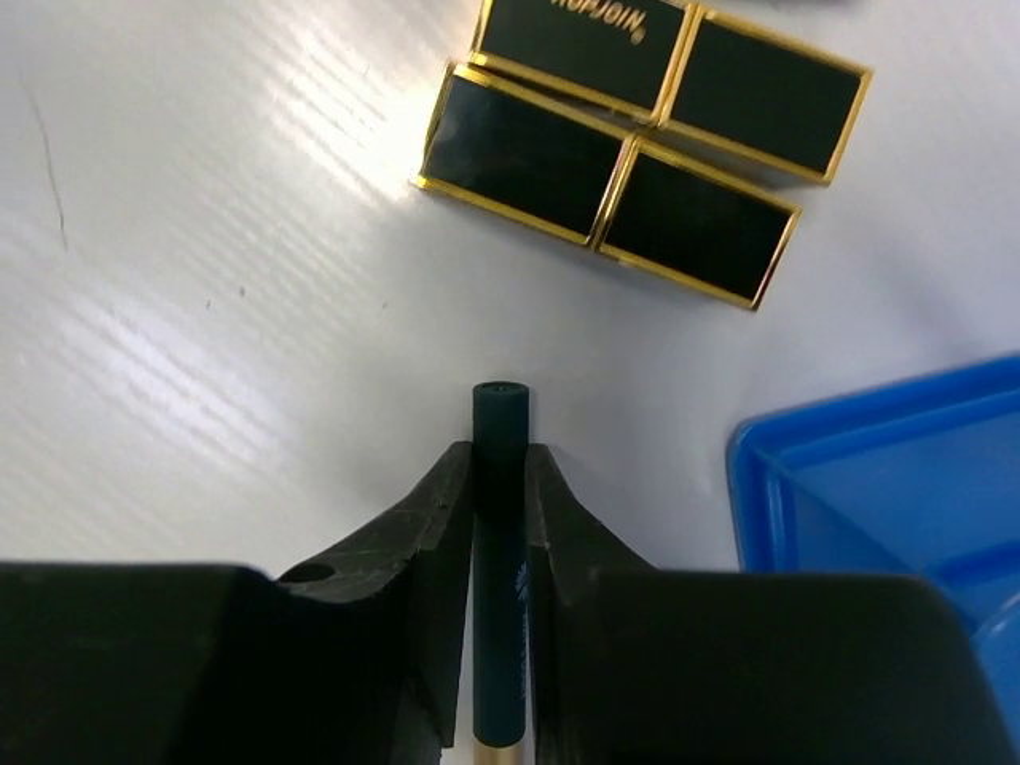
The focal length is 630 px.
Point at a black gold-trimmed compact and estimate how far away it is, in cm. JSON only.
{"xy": [515, 152], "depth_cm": 11.5}
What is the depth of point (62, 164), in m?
0.127
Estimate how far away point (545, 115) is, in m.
0.114
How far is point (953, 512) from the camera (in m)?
0.159
